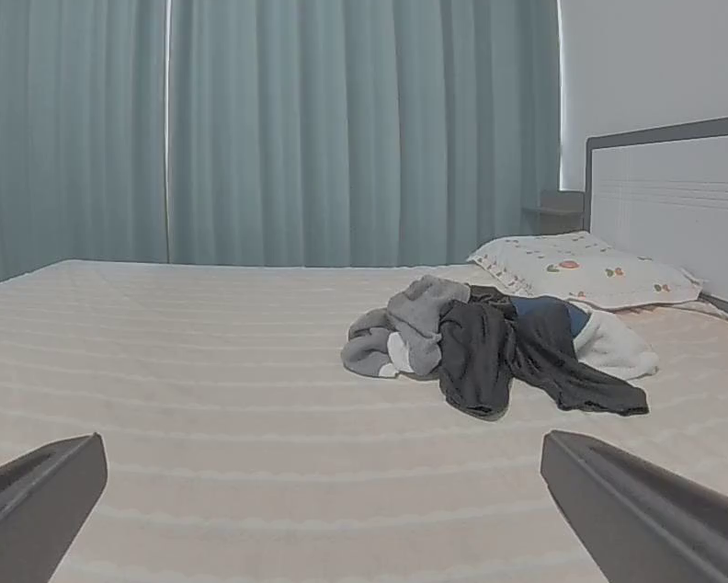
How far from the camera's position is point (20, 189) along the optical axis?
1860mm

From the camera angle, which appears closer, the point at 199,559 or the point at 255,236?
the point at 199,559

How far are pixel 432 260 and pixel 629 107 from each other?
38.26 inches

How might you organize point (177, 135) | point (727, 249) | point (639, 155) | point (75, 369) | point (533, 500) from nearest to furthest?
point (533, 500) → point (75, 369) → point (727, 249) → point (639, 155) → point (177, 135)

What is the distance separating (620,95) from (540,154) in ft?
1.791

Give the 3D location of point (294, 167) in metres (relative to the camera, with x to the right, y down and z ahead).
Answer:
(-0.284, -0.506, 1.897)

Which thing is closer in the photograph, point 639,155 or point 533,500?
point 533,500

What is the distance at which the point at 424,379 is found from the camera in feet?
2.469

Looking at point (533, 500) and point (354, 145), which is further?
point (354, 145)

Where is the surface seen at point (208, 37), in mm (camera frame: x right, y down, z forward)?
(-651, -1059, 1747)

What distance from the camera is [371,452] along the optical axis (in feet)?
1.819

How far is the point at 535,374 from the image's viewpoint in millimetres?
733

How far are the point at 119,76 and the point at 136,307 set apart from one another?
129.0 centimetres

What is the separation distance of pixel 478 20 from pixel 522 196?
30.49 inches

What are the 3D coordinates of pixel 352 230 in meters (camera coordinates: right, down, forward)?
(-0.047, -0.252, 1.965)

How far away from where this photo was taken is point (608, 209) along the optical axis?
1516 millimetres

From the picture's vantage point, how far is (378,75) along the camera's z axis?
181.9 cm

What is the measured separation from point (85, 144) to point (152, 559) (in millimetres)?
2001

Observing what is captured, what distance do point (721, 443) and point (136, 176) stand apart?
2079 millimetres

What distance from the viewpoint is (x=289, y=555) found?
388 mm

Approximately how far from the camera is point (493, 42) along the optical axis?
71.35 inches

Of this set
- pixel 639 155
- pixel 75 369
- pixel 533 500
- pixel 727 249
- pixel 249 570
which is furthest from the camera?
pixel 639 155

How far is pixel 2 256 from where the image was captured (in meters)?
1.934
